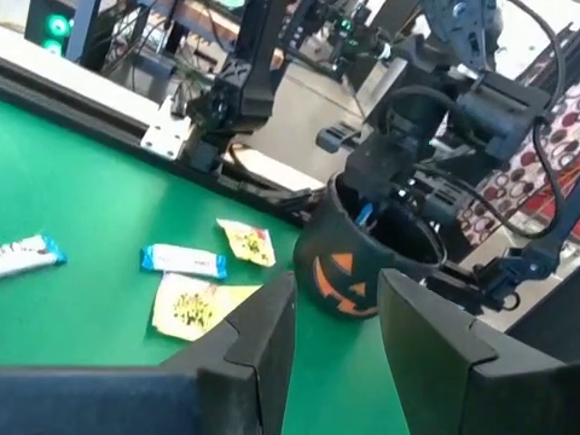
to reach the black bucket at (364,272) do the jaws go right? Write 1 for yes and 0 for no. 1
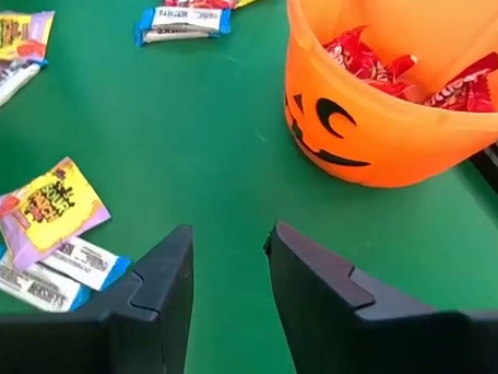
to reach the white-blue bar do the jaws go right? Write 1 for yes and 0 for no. 0
